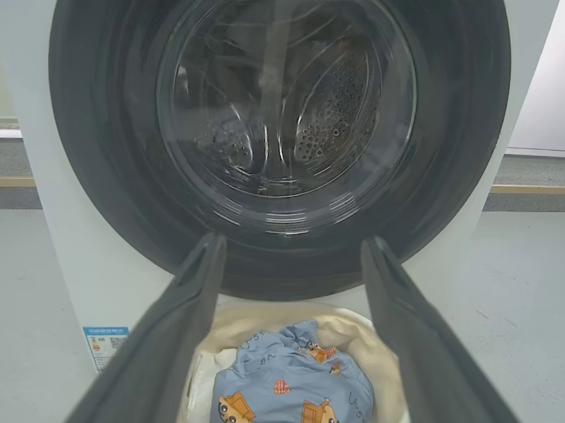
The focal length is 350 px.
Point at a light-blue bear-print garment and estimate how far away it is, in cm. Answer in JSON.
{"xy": [293, 399], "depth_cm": 41.5}
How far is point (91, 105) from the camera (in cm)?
34.4
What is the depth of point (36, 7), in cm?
30.8
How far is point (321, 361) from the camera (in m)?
0.499
